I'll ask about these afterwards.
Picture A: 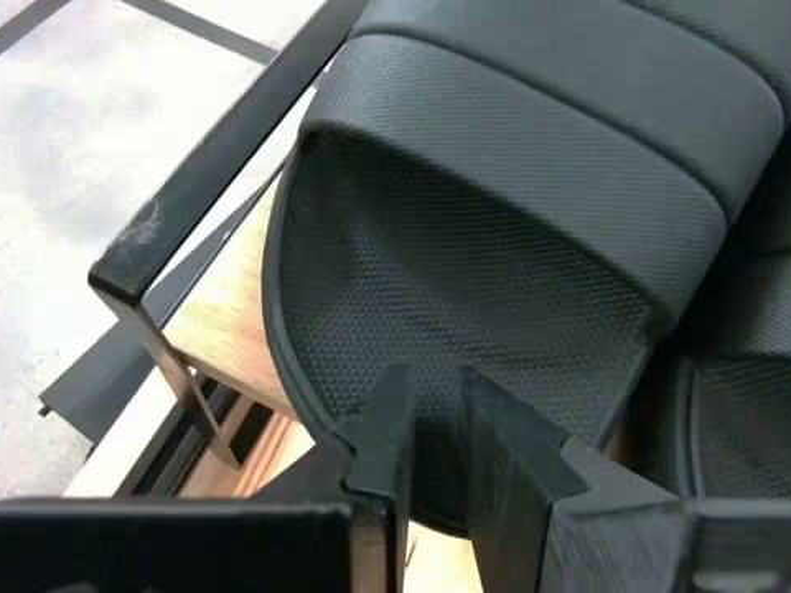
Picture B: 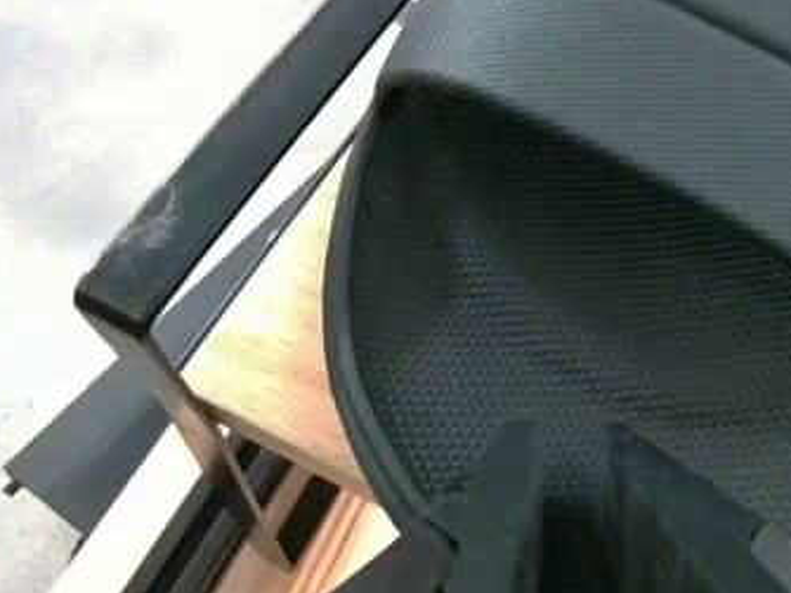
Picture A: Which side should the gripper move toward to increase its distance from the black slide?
left

